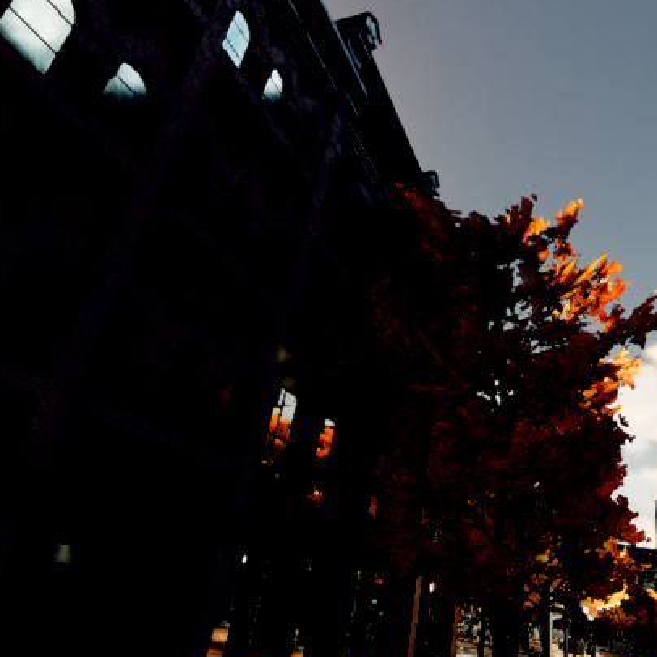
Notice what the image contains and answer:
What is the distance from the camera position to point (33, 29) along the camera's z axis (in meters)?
5.31

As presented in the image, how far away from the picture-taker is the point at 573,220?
10625 mm

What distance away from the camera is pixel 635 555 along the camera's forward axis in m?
47.3

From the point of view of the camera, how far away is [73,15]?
5.69 m

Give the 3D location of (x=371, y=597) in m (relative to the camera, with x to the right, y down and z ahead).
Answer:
(1.16, 6.74, 12.74)

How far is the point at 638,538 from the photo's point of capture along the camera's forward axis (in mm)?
13761

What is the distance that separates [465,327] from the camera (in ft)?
29.4

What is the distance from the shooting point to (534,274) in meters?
11.0

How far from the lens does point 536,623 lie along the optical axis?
39.8 meters

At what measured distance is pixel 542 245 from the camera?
33.8 feet

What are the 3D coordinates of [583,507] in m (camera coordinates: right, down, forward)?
(4.20, 2.93, 7.94)

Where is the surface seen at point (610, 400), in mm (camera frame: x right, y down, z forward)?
(9632, 2455, 16419)
